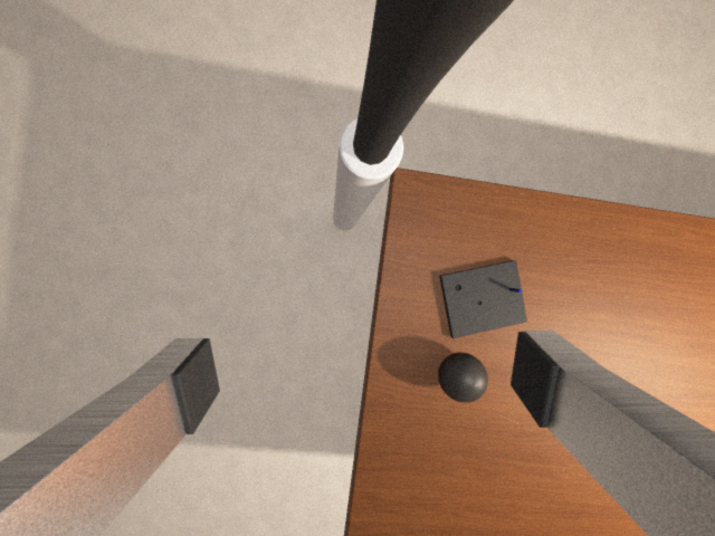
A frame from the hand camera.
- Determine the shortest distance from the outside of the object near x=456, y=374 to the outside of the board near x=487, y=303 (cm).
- approximately 2.0 cm
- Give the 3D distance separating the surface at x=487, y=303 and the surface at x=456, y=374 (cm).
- approximately 12.0 cm
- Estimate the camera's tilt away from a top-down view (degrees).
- approximately 5 degrees
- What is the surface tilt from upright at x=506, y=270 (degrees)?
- approximately 90 degrees
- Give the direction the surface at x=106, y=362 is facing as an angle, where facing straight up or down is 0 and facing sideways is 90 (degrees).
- approximately 0 degrees
